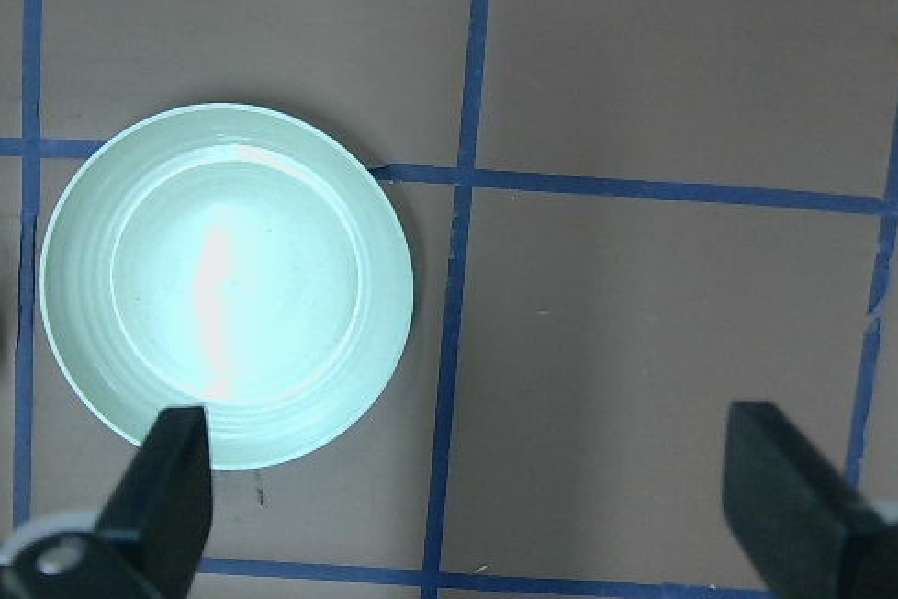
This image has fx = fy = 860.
- the plate located at column 224, row 267 left/right of gripper: left
- tool tip to the plate located at column 224, row 267 along axis: 309 mm
